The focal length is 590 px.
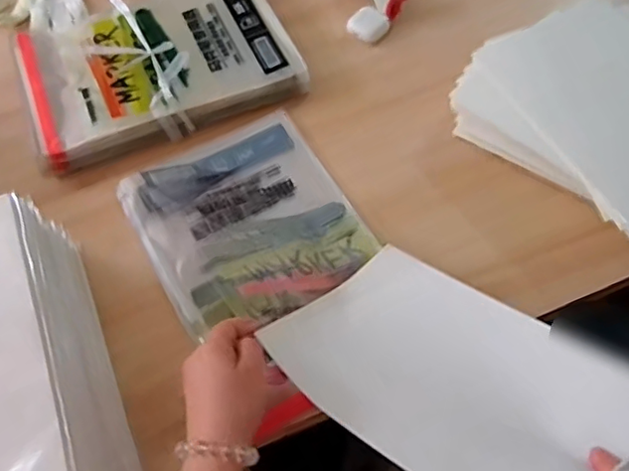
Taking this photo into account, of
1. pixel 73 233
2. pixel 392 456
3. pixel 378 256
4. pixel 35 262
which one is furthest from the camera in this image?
pixel 73 233

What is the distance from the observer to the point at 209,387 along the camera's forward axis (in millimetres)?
413

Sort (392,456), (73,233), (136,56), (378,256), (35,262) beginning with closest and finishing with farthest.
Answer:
1. (392,456)
2. (35,262)
3. (378,256)
4. (73,233)
5. (136,56)

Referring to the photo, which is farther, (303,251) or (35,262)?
(303,251)

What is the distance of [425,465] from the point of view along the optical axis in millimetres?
426

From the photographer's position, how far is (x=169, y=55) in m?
0.72

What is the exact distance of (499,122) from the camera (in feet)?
2.15

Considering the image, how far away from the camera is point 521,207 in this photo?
648 millimetres

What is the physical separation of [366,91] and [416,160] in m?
0.12

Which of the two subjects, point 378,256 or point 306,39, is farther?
point 306,39

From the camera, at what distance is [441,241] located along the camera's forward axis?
0.66 metres

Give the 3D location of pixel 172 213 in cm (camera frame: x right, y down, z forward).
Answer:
(-16.8, -2.7, 68.2)

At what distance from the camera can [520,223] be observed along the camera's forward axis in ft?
2.12

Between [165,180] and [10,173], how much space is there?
0.637 ft

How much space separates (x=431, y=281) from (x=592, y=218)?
0.20 meters

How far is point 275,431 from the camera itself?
52.0 centimetres

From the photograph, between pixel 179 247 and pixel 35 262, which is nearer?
pixel 35 262

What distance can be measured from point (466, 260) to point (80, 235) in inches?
16.59

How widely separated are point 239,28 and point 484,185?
1.199 ft

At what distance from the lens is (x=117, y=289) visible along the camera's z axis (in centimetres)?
62.3

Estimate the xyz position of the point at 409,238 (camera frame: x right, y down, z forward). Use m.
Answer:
(0.105, 0.003, 0.665)

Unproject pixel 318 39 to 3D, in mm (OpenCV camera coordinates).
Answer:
(5, -265, 783)

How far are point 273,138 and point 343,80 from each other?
0.435 feet
